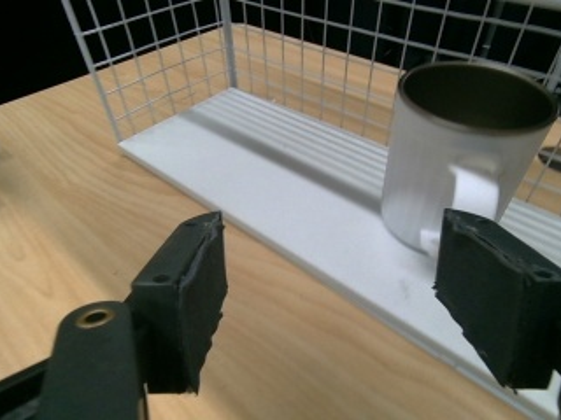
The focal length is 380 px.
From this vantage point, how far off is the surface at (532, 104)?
It's roughly 21.4cm from the lens.
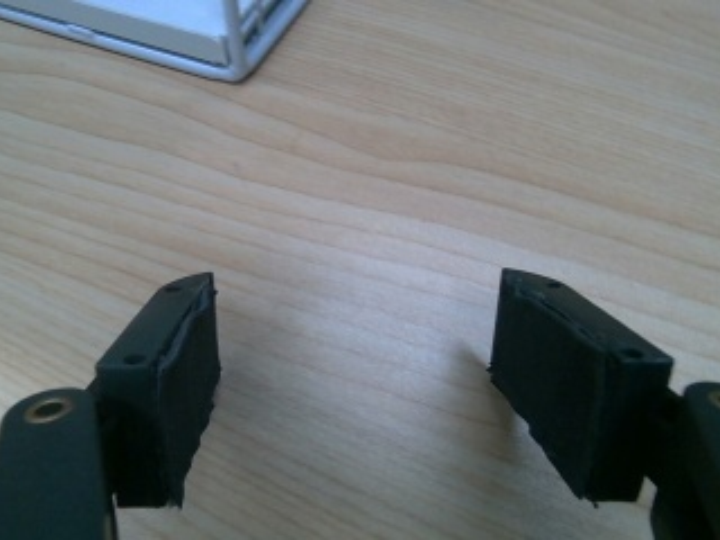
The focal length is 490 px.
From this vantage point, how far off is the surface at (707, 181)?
It's roughly 15.1cm from the lens.
